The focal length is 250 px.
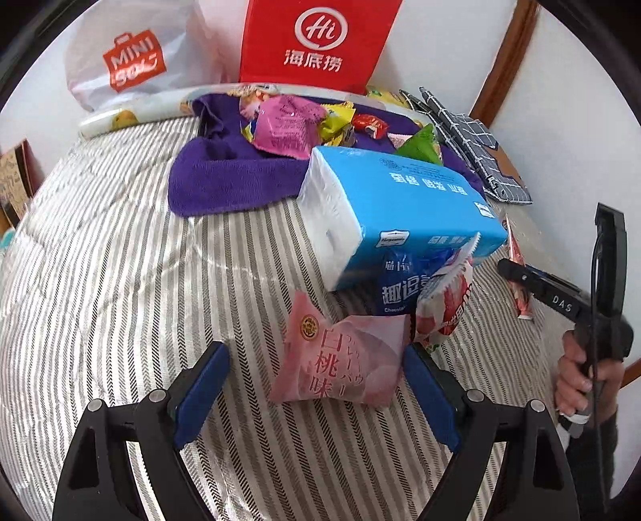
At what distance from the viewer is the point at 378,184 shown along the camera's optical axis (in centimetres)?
13.1

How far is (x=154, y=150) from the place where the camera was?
20.4 centimetres

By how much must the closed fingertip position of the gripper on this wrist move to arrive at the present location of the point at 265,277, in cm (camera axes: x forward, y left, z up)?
(1.9, 3.1, 3.5)

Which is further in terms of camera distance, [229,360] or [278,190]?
[278,190]

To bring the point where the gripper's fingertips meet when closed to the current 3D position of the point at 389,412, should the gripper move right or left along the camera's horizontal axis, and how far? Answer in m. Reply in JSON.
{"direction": "right", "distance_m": 0.041}

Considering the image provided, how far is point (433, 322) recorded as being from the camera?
0.104 meters

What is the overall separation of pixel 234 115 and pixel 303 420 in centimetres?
33.7

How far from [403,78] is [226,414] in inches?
27.63

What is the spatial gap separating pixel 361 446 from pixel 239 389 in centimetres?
7.0

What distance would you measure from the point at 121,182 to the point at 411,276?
0.859 ft

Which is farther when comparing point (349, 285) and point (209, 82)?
point (209, 82)

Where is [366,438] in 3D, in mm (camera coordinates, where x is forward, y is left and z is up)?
(108, -27, -84)

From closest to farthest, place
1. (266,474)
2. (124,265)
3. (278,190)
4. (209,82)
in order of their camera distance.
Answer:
(266,474) → (124,265) → (278,190) → (209,82)

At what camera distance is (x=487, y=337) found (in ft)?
0.538

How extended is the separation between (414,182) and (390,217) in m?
0.047

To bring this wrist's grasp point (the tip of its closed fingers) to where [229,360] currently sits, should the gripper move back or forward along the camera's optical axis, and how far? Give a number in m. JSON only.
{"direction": "back", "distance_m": 0.019}

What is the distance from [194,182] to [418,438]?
218 mm

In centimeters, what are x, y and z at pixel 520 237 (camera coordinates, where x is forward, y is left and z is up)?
(29.1, -32.9, 6.6)

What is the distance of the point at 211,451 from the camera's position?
88mm

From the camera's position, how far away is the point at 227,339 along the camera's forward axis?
12.2 centimetres

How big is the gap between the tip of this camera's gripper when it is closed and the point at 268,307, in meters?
0.034

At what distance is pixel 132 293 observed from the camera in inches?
4.75

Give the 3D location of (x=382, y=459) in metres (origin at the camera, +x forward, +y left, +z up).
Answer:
(0.103, -0.036, -0.097)

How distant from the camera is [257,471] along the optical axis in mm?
88

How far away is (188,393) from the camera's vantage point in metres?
0.070

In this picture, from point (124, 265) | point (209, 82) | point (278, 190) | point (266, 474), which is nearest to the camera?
point (266, 474)

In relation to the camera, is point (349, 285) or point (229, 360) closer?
point (229, 360)
